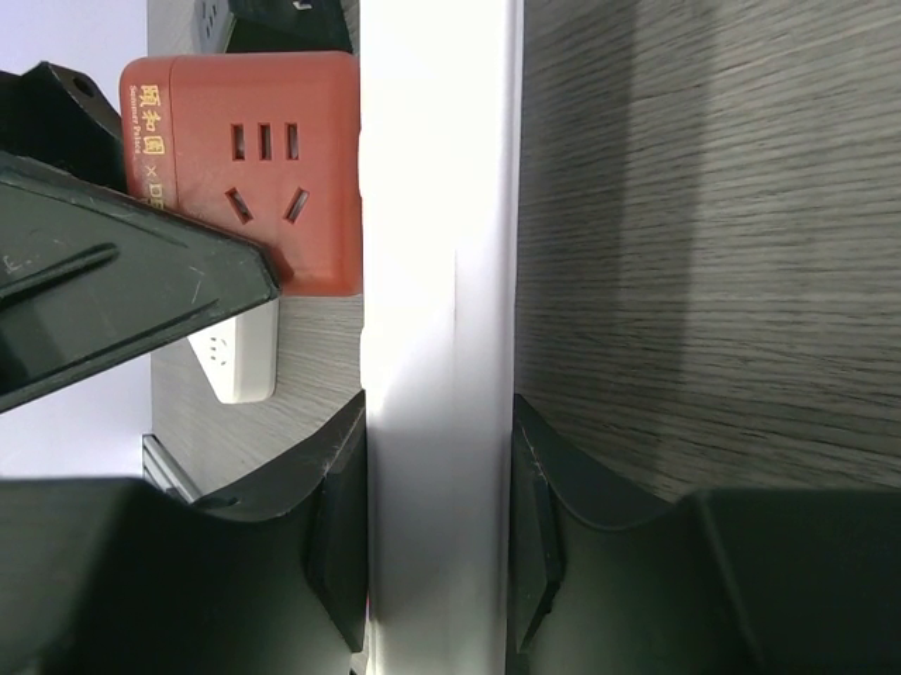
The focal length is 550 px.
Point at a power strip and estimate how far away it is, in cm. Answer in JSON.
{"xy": [235, 350], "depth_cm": 34.3}
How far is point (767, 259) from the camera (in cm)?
12.2
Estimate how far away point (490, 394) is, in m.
0.106
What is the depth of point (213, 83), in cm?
12.2
